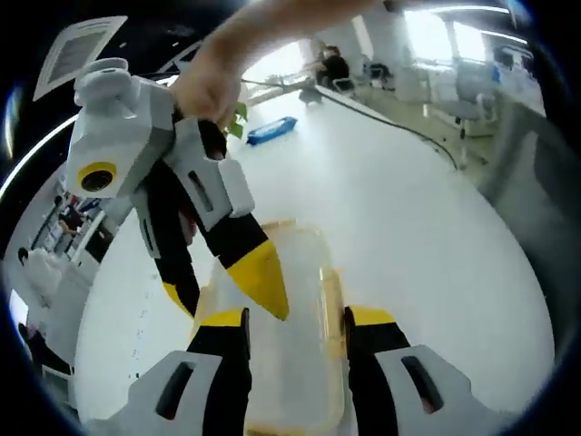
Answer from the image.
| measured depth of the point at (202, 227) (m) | 0.098 |
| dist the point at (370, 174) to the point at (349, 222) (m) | 0.112 |
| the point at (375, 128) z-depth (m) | 0.427 |
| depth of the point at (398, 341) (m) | 0.063 |
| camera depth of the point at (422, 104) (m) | 2.334 |
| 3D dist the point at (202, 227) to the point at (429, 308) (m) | 0.201 |
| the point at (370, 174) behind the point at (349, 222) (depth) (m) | 0.055 |
